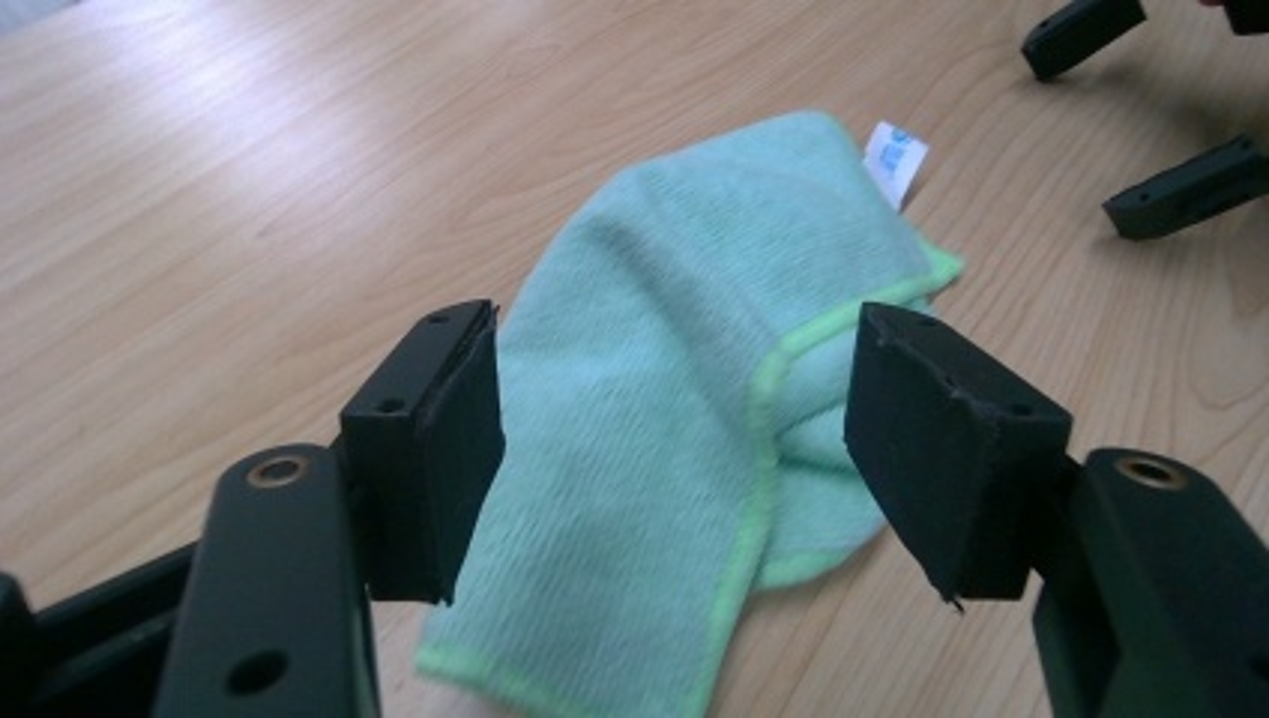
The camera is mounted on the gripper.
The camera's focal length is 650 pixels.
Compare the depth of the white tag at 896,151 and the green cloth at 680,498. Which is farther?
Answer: the white tag
